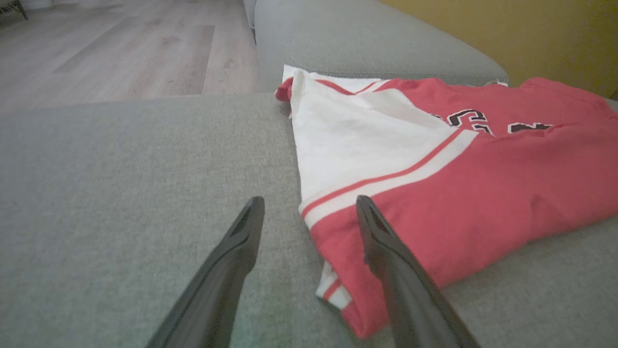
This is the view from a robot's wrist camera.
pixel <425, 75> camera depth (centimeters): 46.4
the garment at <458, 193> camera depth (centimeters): 13.3
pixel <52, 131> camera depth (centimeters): 18.7
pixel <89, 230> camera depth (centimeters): 11.8
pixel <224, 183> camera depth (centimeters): 14.7
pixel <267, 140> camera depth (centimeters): 18.3
